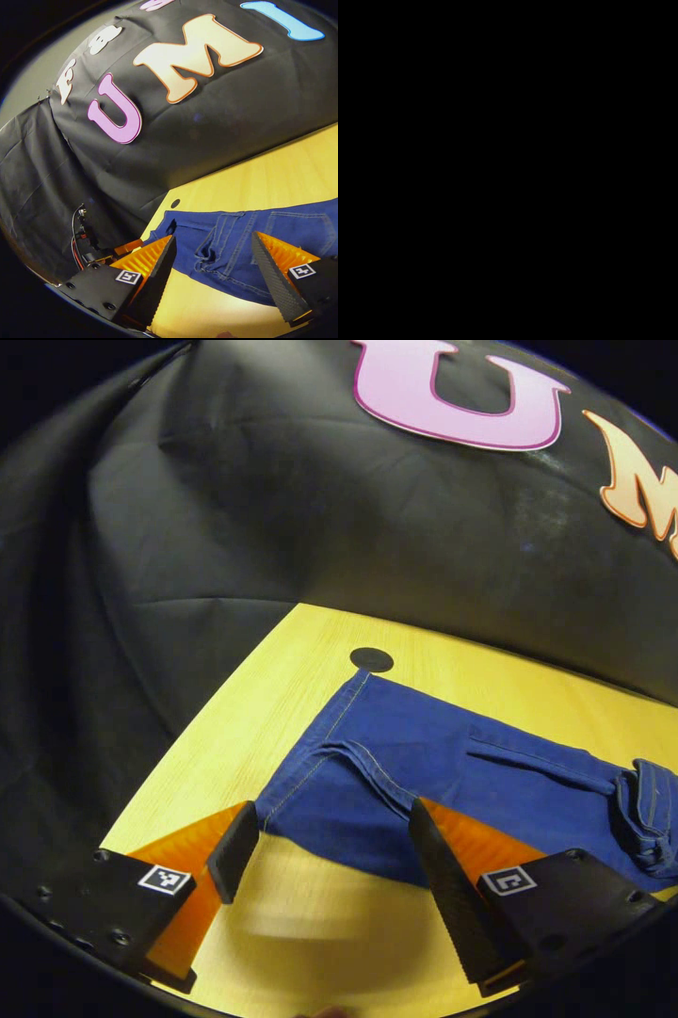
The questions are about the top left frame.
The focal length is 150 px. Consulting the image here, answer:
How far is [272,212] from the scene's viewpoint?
8.92 inches

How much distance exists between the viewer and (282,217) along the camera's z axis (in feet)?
0.660

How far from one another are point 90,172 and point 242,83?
3.498 feet

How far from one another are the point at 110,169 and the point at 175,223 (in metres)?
0.598

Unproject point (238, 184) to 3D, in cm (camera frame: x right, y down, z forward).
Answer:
(20.3, 5.2, 41.2)

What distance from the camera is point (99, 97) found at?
1.993 feet

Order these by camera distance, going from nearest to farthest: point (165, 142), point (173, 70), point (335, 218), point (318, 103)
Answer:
point (335, 218) < point (318, 103) < point (173, 70) < point (165, 142)

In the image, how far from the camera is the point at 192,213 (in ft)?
1.357

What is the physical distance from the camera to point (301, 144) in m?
0.337

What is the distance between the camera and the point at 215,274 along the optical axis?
0.659 feet

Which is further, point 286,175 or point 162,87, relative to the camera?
point 162,87

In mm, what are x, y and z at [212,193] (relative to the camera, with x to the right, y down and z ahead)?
(139, 90, 471)

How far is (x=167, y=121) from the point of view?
0.555 meters

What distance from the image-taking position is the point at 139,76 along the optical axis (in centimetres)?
49.4

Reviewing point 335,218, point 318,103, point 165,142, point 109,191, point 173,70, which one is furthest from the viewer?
point 109,191

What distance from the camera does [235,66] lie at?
339 mm

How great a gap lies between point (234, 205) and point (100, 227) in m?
0.873

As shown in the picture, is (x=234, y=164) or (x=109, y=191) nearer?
(x=234, y=164)

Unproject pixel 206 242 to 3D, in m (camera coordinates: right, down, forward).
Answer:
(0.071, 0.180, 0.285)

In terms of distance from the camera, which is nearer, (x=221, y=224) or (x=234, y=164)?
(x=221, y=224)

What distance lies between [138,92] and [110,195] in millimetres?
808

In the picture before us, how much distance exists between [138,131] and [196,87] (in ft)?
1.050

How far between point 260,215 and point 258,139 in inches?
13.02
